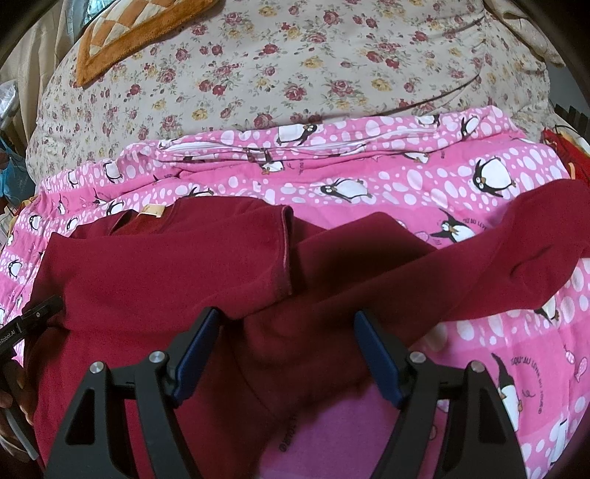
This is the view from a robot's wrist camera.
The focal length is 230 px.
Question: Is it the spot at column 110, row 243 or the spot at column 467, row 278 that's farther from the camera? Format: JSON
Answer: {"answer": "spot at column 110, row 243"}

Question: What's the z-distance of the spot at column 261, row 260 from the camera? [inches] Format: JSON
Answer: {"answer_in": 5.3}

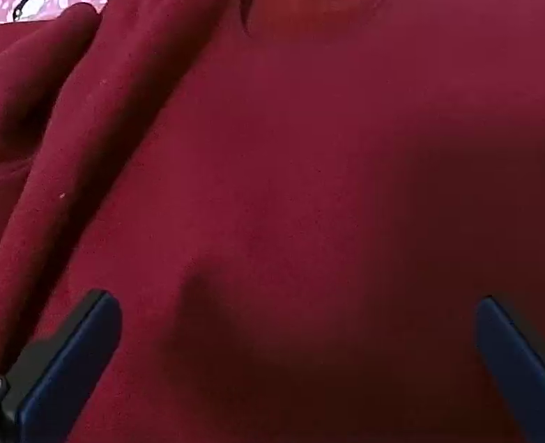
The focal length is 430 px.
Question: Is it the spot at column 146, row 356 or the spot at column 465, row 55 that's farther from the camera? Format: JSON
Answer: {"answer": "spot at column 465, row 55"}

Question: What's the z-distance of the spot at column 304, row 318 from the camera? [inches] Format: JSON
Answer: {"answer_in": 5.3}

